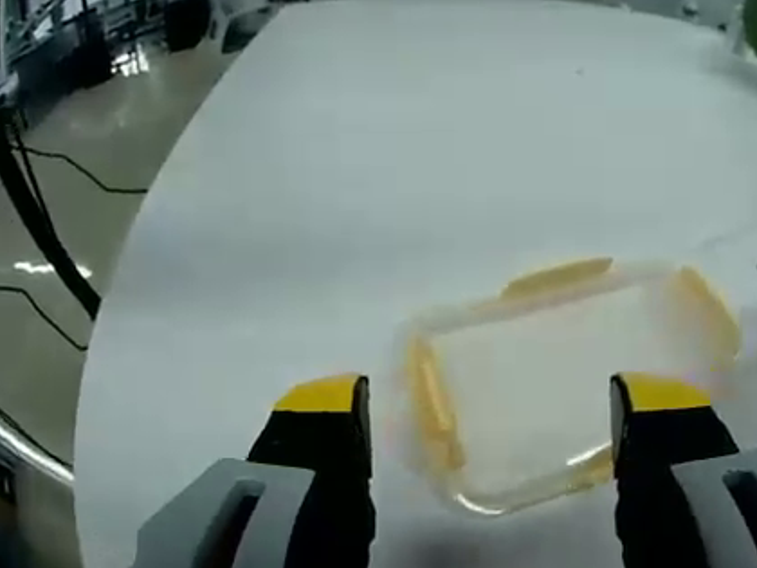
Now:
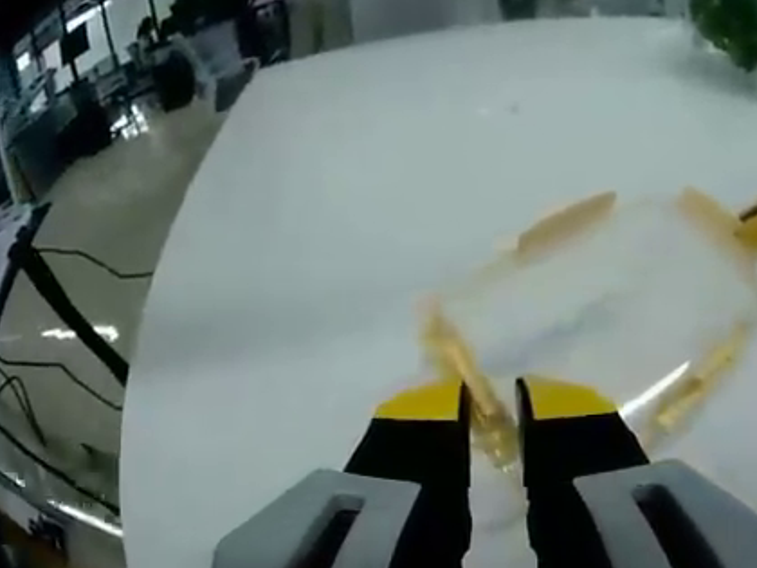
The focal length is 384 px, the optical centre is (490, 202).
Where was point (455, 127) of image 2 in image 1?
[513, 78]
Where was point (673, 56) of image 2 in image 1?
[712, 61]
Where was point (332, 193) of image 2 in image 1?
[378, 121]
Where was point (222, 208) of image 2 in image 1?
[239, 125]
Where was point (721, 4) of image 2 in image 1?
out of view
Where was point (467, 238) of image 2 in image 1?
[546, 186]
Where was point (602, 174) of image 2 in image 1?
[672, 147]
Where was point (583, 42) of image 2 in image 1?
[626, 30]
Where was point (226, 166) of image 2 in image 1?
[245, 86]
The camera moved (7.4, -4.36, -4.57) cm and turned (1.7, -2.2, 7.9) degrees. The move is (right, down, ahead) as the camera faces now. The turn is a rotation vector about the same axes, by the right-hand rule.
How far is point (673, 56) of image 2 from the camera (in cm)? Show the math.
In image 1: (712, 61)
Lens distortion: too large to triangulate
Depth by eye ≈ 79.2 cm
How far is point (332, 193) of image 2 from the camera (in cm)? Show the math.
In image 1: (378, 121)
Lens distortion: too large to triangulate
Depth by eye ≈ 40.9 cm
